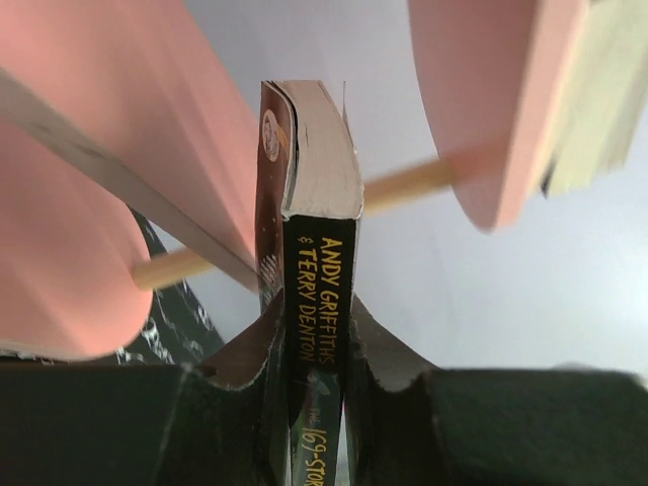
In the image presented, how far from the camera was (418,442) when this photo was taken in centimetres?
4.5

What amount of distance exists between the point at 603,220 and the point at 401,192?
362 millimetres

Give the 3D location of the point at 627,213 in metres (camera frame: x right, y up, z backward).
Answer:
(0.403, 0.045, -0.522)

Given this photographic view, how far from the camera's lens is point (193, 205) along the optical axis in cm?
18.8

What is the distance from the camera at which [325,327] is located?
0.099 m

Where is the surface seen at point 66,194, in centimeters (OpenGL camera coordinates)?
(-22.1, 4.4, -33.3)

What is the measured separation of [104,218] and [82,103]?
0.888ft

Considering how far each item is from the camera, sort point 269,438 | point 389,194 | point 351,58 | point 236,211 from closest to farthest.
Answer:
point 269,438
point 236,211
point 389,194
point 351,58

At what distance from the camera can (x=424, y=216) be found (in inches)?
20.66

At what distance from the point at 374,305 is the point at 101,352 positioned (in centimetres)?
37.6

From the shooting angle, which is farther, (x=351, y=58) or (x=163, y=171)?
(x=351, y=58)

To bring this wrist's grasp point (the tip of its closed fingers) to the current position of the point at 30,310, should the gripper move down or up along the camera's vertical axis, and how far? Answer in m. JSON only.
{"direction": "down", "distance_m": 0.025}

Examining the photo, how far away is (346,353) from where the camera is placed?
10.3 cm

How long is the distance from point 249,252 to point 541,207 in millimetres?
438

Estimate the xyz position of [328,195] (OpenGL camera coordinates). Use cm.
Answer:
(0.1, 1.1, -8.6)

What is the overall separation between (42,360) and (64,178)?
0.151 m

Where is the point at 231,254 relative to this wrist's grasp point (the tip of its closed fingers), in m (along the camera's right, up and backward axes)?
(-0.049, 0.015, -0.065)

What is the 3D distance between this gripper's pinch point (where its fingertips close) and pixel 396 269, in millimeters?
429

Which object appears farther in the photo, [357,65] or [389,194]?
[357,65]

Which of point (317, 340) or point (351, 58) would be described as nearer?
point (317, 340)

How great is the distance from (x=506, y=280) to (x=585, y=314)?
157mm

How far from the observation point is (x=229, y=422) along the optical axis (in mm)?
50

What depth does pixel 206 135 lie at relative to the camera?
23.3 centimetres

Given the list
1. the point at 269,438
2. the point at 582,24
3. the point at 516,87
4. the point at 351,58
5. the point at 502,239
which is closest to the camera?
the point at 269,438

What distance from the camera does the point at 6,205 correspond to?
27.6 cm

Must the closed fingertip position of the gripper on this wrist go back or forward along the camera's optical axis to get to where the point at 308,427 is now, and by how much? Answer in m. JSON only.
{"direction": "back", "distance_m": 0.031}

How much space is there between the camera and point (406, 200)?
1.135ft
